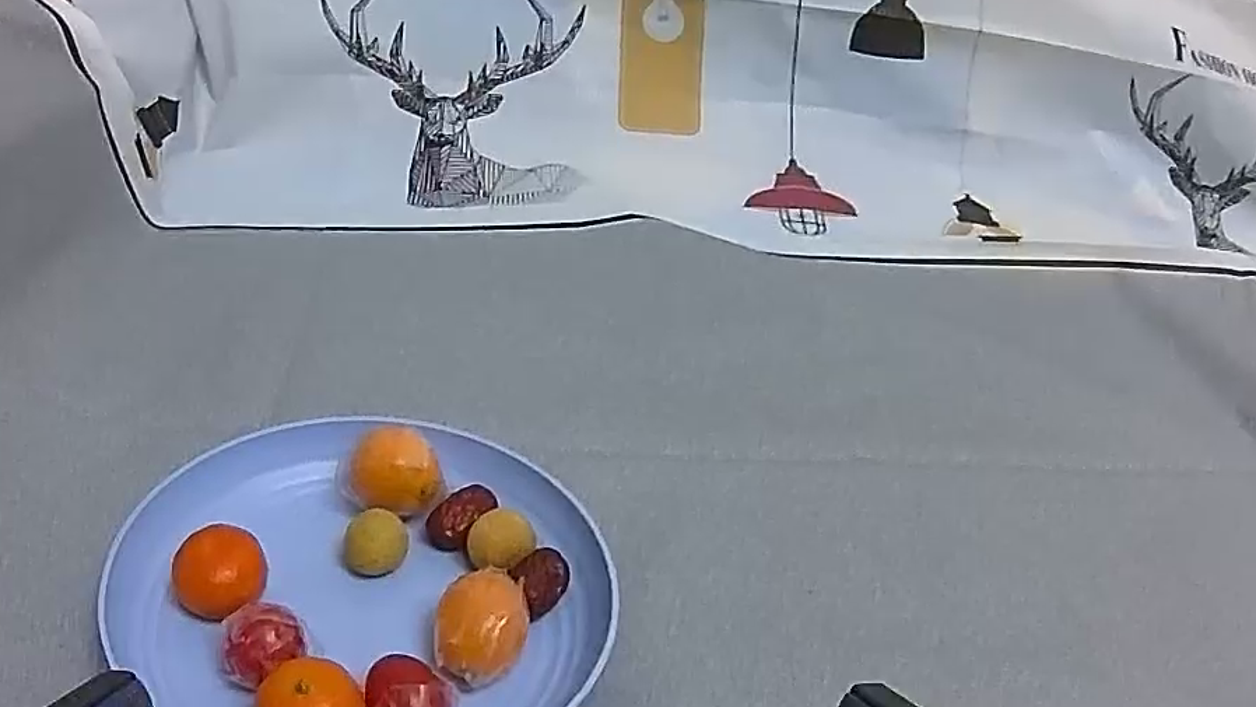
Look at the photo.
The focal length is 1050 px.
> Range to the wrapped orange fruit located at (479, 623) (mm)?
roughly 373 millimeters
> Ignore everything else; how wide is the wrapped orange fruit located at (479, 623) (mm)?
roughly 35 millimeters
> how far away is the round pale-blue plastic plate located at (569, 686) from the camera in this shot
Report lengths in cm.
roughly 37 centimeters
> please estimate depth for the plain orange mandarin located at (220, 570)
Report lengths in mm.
roughly 388 millimeters
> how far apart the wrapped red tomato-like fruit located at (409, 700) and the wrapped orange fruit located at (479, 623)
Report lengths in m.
roughly 0.04 meters
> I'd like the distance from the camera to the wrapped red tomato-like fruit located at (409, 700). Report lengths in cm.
roughly 34 centimeters
